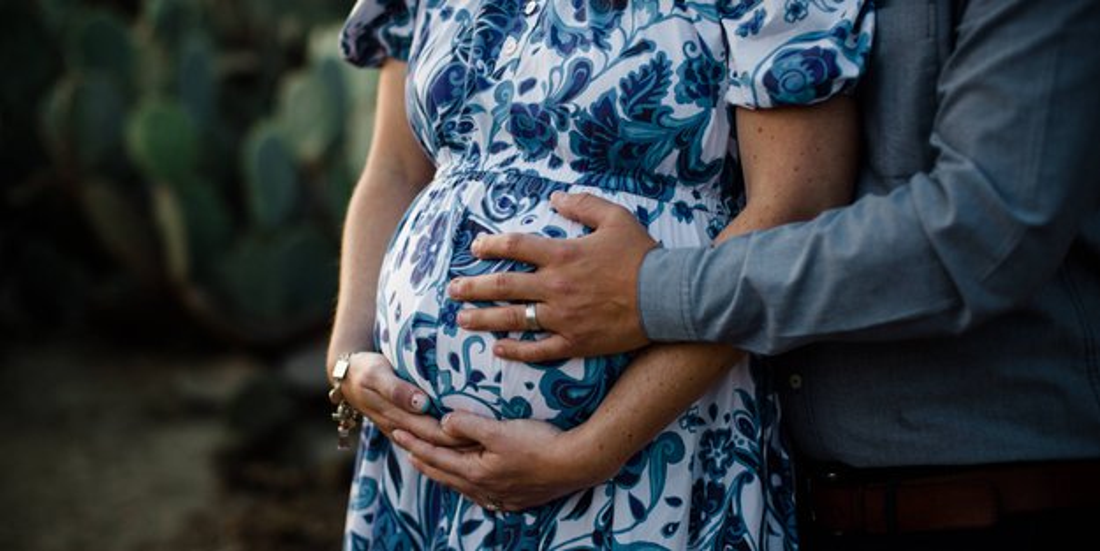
The spot at (555, 279) lies at roughly 1.6 meters from the camera.
From the viewpoint of this photo, the shirt cuff is 1.6 meters away.
The estimated distance from the spot at (551, 277) to the shirt cuff @ (666, 294) is 0.1 meters.
The dress waistband lies at roughly 1.7 meters from the camera.
The spot at (880, 217) lies at roughly 1.5 meters from the camera.
From the lens, the spot at (845, 377) is about 1.6 meters away.
